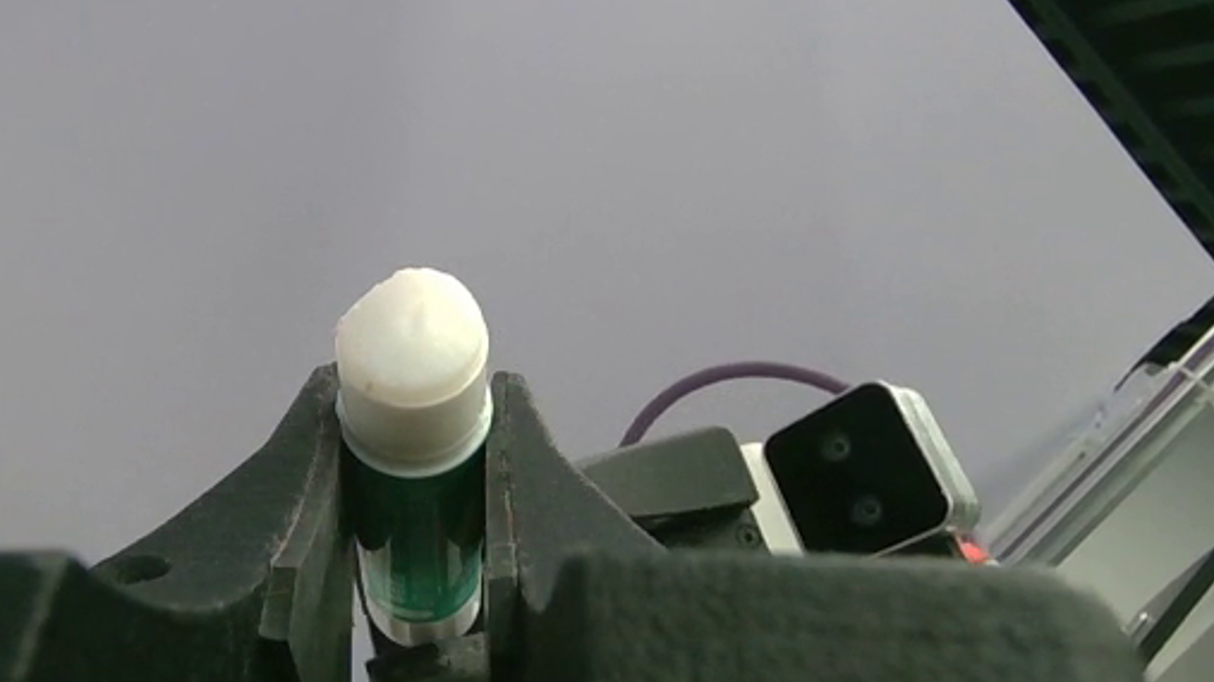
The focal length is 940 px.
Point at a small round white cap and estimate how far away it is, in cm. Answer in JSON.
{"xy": [410, 343], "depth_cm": 10.6}
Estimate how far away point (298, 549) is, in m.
0.079
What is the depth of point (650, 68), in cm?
71.9
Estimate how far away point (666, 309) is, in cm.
74.1
